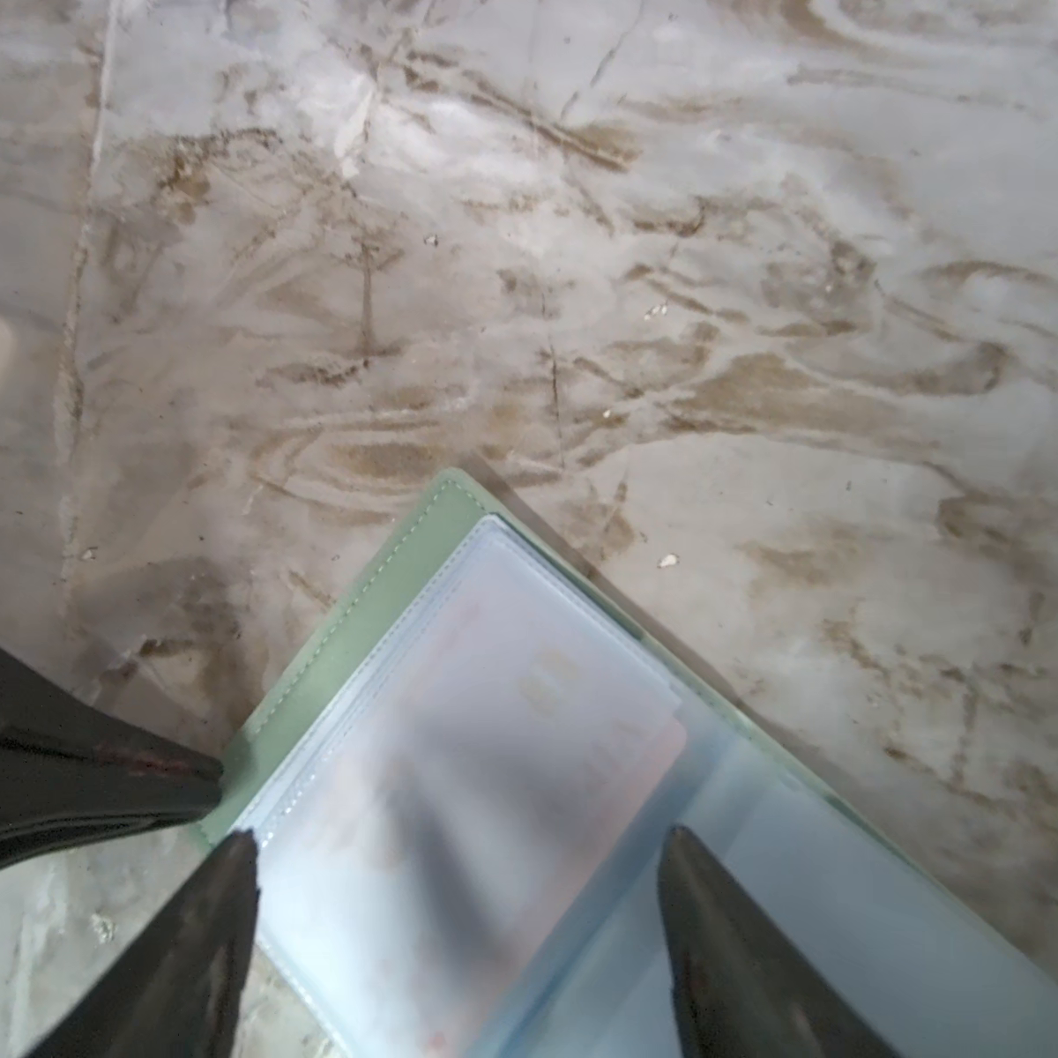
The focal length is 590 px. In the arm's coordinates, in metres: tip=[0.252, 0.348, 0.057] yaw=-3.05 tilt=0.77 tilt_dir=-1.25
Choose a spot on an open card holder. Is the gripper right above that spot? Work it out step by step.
Open card holder: at (357, 596)
Where the gripper would land: (481, 824)
Offset right in the picture ≈ -0.031 m
Offset up in the picture ≈ 0.046 m
Picture right, in the arm's axes = (cos(yaw), sin(yaw)) = (cos(-3.05), sin(-3.05)) = (-0.996, -0.091)
Picture up, in the arm's axes = (-sin(yaw), cos(yaw)) = (0.091, -0.996)
Move = offset right * picture right + offset up * picture up = -0.031 * (-0.996, -0.091) + 0.046 * (0.091, -0.996) = (0.035, -0.043) m
Goal = tip + move = (0.252, 0.348) + (0.035, -0.043) = (0.287, 0.305) m
Distance to move = sqrt(0.035^2 + (-0.043)^2) = 0.055 m
Lined up (within 0.02 m)? 0.055 >= 0.02, so no
